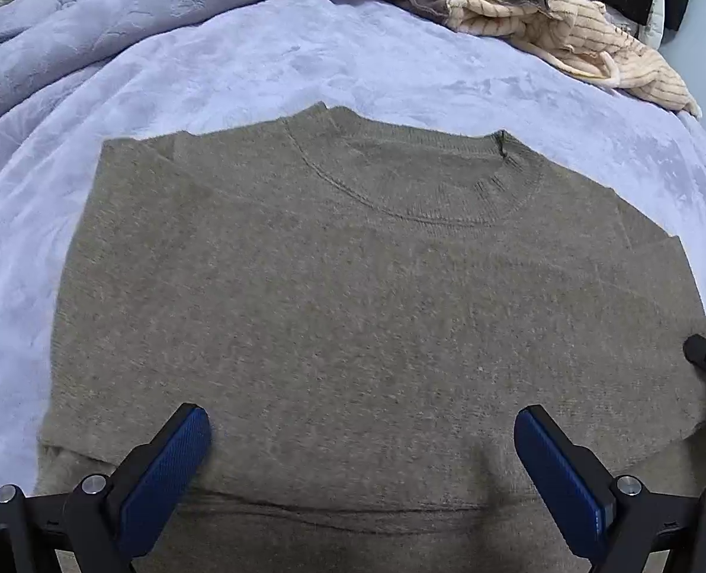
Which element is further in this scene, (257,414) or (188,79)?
(188,79)

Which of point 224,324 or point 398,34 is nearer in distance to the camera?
point 224,324

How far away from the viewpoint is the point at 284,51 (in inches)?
10.94

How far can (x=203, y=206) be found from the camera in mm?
183

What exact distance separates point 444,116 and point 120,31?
1.164 ft

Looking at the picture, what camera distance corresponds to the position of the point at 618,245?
0.218 metres

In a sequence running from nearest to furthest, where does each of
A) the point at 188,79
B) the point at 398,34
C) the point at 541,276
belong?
1. the point at 541,276
2. the point at 188,79
3. the point at 398,34

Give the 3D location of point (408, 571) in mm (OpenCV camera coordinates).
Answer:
(21, 111, 111)

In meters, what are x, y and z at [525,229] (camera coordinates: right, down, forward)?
(0.108, -0.036, 0.211)

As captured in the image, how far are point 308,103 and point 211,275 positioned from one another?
0.155 metres

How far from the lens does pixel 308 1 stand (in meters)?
0.388

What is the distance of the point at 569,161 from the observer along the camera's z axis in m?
0.262

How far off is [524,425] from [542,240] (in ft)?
0.476

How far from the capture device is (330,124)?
22.6 cm

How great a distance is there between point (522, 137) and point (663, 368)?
21.0 cm

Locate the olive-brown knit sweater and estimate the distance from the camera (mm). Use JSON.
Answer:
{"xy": [369, 312], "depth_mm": 168}

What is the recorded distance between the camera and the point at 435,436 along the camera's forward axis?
139 mm

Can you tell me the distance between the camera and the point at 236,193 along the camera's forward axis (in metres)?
0.191
